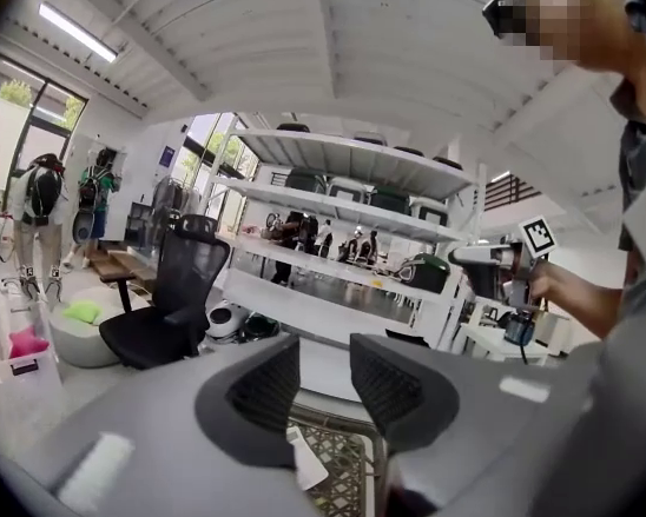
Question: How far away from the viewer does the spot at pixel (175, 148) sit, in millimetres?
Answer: 2992 millimetres

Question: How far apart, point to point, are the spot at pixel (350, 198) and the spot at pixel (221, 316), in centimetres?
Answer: 138.4 centimetres

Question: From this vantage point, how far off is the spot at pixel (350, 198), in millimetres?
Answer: 1242 millimetres

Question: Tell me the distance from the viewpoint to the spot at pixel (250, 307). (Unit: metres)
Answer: 1.146 metres

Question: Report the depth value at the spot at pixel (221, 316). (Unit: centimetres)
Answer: 131.4 centimetres

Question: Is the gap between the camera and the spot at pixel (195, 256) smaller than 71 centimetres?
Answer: Nope

